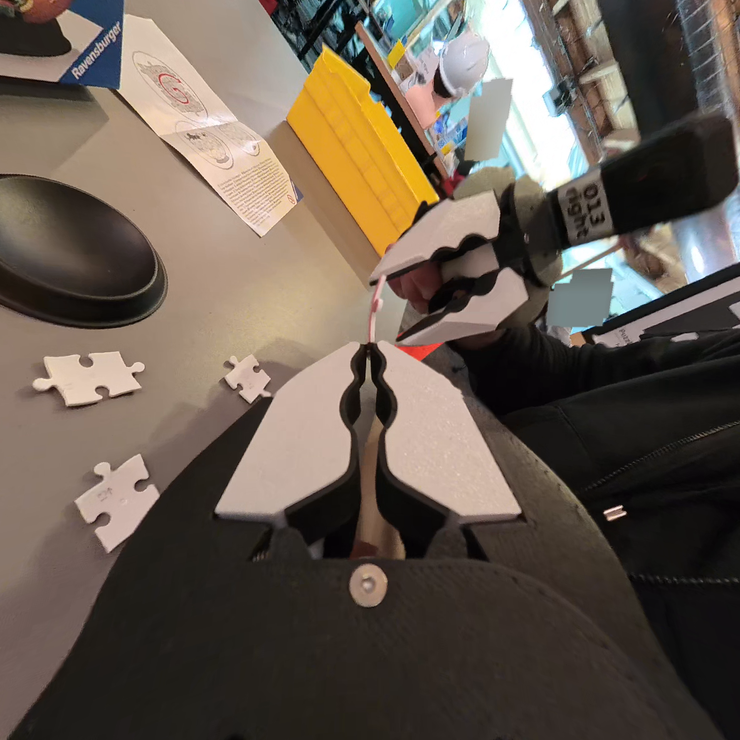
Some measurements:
The vector from the point at (x=373, y=194) to the grey table located at (x=240, y=280) has a length of 32 cm.
By my estimate, the grey table located at (x=240, y=280) is 26 cm from the camera.
In camera coordinates, the point at (x=154, y=43) has a depth of 30 cm.
Looking at the point at (x=185, y=133) and the point at (x=666, y=555), the one further back is the point at (x=185, y=133).
